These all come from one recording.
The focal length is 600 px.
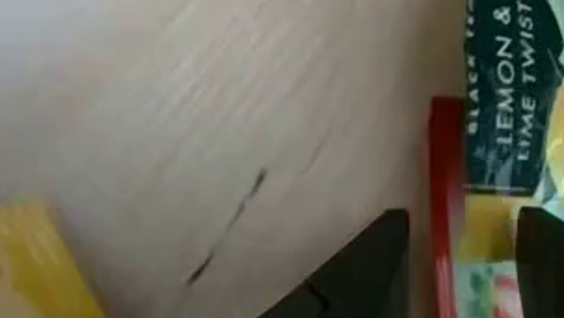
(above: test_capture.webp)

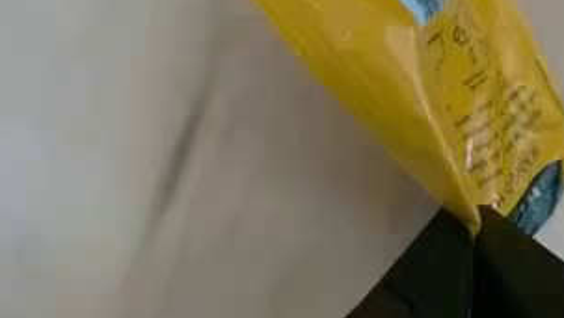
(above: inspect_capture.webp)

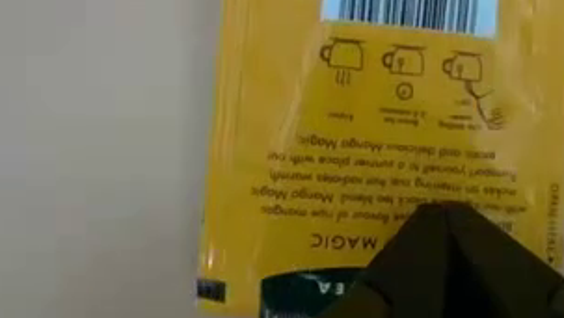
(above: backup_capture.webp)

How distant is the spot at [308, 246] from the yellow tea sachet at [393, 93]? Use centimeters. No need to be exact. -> 3
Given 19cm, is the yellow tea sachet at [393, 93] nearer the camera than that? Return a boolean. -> True
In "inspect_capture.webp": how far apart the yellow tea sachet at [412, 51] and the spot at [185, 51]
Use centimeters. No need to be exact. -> 5
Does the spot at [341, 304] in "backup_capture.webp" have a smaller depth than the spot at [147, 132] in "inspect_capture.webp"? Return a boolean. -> True
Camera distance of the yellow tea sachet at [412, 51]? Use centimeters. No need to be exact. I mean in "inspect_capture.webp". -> 9
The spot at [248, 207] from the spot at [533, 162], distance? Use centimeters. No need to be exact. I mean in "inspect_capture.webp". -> 5
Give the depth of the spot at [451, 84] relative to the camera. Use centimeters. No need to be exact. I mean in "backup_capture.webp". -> 10
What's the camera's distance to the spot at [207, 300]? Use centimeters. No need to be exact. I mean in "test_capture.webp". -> 10
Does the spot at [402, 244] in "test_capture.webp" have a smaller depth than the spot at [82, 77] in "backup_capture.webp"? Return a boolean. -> True
